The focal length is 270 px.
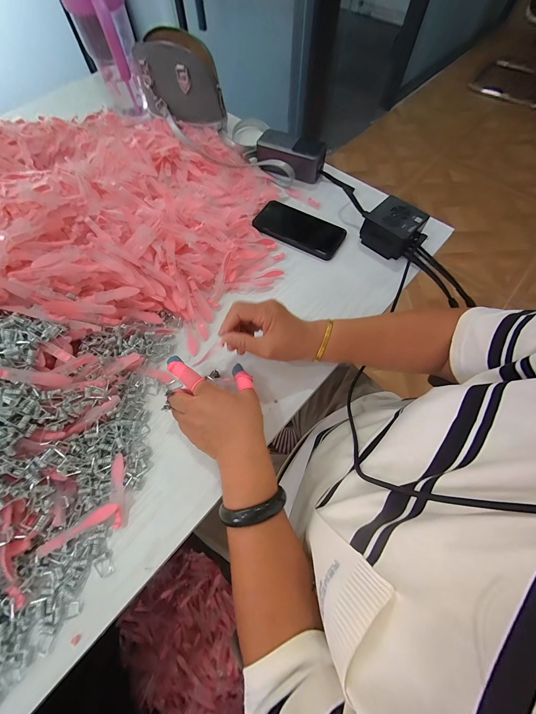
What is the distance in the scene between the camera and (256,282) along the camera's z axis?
1.440 ft

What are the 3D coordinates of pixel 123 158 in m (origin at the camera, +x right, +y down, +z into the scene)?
(-0.278, -0.381, 0.516)

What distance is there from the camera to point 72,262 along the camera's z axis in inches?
13.59

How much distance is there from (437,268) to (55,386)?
0.579 metres

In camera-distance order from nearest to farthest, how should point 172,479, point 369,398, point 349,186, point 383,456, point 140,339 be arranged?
1. point 383,456
2. point 172,479
3. point 140,339
4. point 369,398
5. point 349,186

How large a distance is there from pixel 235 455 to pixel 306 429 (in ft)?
0.979

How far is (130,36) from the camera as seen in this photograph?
2.289 feet

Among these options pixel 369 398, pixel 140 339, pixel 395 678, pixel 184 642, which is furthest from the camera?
pixel 184 642

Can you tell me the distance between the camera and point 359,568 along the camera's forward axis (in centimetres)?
19.9

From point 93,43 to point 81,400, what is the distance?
742 mm

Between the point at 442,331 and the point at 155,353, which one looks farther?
the point at 155,353

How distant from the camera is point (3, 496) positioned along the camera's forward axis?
0.264 metres

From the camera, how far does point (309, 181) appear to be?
1.793 ft

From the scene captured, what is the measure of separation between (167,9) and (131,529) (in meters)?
2.257

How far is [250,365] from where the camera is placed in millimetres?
382

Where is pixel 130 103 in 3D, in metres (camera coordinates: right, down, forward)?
(-0.321, -0.588, 0.625)

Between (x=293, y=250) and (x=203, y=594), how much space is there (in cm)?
91.2

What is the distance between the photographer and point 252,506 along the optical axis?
26.4cm

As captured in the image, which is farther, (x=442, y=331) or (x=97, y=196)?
(x=97, y=196)

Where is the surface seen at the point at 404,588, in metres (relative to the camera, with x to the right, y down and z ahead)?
(0.089, 0.152, 0.175)

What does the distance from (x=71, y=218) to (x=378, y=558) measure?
1.825ft

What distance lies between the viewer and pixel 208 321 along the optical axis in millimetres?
410

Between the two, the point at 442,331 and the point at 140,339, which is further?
the point at 140,339
